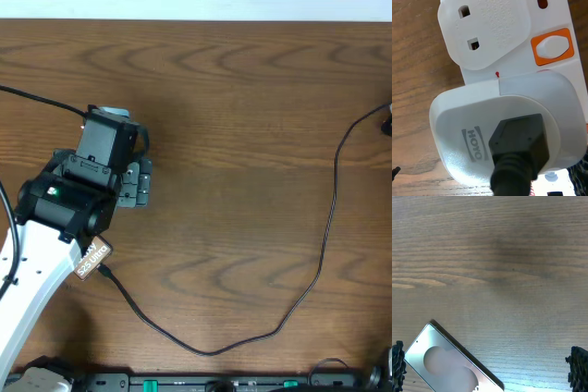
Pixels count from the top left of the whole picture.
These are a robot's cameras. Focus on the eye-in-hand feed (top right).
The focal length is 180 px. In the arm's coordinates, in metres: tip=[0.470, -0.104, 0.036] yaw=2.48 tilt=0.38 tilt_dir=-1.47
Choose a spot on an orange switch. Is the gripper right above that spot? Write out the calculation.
Orange switch: pixel (552, 46)
Going straight down, the gripper lands at: (470, 162)
Gap right in the picture ≈ 0.039 m
Gap up in the picture ≈ 0.062 m
Picture right, in the arm's axes = (cos(yaw), sin(yaw)) = (cos(2.48), sin(2.48)) = (-0.789, 0.614)
Picture up, in the arm's axes = (-sin(yaw), cos(yaw)) = (-0.614, -0.789)
Move = gap right × picture right + gap up × picture up = 0.039 × (-0.789, 0.614) + 0.062 × (-0.614, -0.789) = (-0.069, -0.025) m
Target = tip + move = (0.470, -0.104) + (-0.069, -0.025) = (0.401, -0.129) m
Distance to move = √((-0.069)² + (-0.025)²) = 0.073 m
Lined up (within 0.02 m)? 0.073 ≥ 0.02, so no
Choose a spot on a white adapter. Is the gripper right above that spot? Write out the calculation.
White adapter: pixel (460, 125)
Going straight down, the gripper lands at: (470, 162)
Gap right in the picture ≈ 0.000 m
Gap up in the picture ≈ 0.025 m
Picture right, in the arm's axes = (cos(yaw), sin(yaw)) = (cos(2.48), sin(2.48)) = (-0.789, 0.614)
Picture up, in the arm's axes = (-sin(yaw), cos(yaw)) = (-0.614, -0.789)
Move = gap right × picture right + gap up × picture up = 0.000 × (-0.789, 0.614) + 0.025 × (-0.614, -0.789) = (-0.015, -0.020) m
Target = tip + move = (0.470, -0.104) + (-0.015, -0.020) = (0.455, -0.124) m
Distance to move = √((-0.015)² + (-0.020)²) = 0.025 m
Lined up (within 0.02 m)? 0.025 ≥ 0.02, so no
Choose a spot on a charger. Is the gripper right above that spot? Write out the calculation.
Charger: pixel (516, 144)
Going straight down, the gripper lands at: (470, 162)
Gap right in the picture ≈ 0.024 m
Gap up in the picture ≈ 0.031 m
Picture right, in the arm's axes = (cos(yaw), sin(yaw)) = (cos(2.48), sin(2.48)) = (-0.789, 0.614)
Picture up, in the arm's axes = (-sin(yaw), cos(yaw)) = (-0.614, -0.789)
Move = gap right × picture right + gap up × picture up = 0.024 × (-0.789, 0.614) + 0.031 × (-0.614, -0.789) = (-0.038, -0.010) m
Target = tip + move = (0.470, -0.104) + (-0.038, -0.010) = (0.432, -0.114) m
Distance to move = √((-0.038)² + (-0.010)²) = 0.039 m
Lined up (within 0.02 m)? 0.039 ≥ 0.02, so no
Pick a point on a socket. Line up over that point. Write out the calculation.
Socket: pixel (575, 76)
Going straight down, the gripper lands at: (470, 162)
Gap right in the picture ≈ 0.053 m
Gap up in the picture ≈ 0.046 m
Picture right, in the arm's axes = (cos(yaw), sin(yaw)) = (cos(2.48), sin(2.48)) = (-0.789, 0.614)
Picture up, in the arm's axes = (-sin(yaw), cos(yaw)) = (-0.614, -0.789)
Move = gap right × picture right + gap up × picture up = 0.053 × (-0.789, 0.614) + 0.046 × (-0.614, -0.789) = (-0.070, -0.004) m
Target = tip + move = (0.470, -0.104) + (-0.070, -0.004) = (0.400, -0.108) m
Distance to move = √((-0.070)² + (-0.004)²) = 0.070 m
Lined up before moving (within 0.02 m)? 0.070 ≥ 0.02, so no
